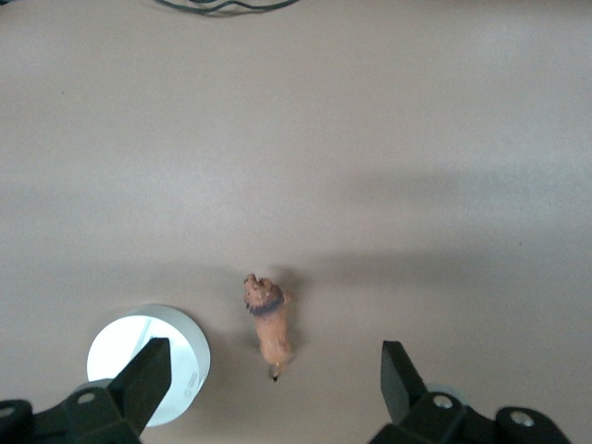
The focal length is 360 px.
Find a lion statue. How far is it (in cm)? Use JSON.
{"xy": [268, 319], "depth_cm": 32.2}
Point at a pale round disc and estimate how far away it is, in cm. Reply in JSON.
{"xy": [120, 347], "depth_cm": 35.9}
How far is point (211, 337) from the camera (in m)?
0.390
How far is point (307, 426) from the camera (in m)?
0.392
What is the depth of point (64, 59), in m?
0.373
